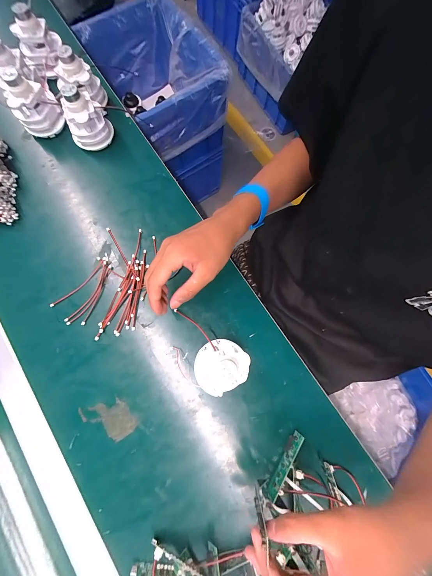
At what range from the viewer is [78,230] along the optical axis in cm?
39.8

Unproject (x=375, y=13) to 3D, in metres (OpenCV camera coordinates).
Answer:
(0.121, -0.208, 0.179)

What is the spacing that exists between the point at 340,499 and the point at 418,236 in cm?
33.4

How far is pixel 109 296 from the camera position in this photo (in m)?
0.367

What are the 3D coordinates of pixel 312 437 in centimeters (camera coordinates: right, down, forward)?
(13.7, 21.1, 33.5)

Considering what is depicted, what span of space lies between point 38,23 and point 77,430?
26.65 inches

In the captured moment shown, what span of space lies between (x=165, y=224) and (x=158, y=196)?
56mm

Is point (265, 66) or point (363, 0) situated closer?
point (363, 0)

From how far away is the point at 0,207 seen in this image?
36.8 cm

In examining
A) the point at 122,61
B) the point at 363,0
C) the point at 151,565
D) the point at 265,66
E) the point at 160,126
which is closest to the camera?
the point at 363,0

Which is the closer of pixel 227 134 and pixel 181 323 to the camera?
pixel 181 323

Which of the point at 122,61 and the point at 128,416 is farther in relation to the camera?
the point at 122,61

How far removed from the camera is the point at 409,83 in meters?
0.174

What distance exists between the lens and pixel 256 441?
33.1 cm

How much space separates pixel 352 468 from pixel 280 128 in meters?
1.620

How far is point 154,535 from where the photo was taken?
0.298 metres

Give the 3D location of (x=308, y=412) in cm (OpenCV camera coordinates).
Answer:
(13.2, 17.8, 33.9)

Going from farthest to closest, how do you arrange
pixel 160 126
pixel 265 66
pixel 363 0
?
1. pixel 265 66
2. pixel 160 126
3. pixel 363 0

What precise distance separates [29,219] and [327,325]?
51.5 centimetres

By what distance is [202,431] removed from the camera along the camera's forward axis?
329 mm

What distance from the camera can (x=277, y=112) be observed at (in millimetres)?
1386

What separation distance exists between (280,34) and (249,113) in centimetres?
33.2

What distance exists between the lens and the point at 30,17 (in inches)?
15.96
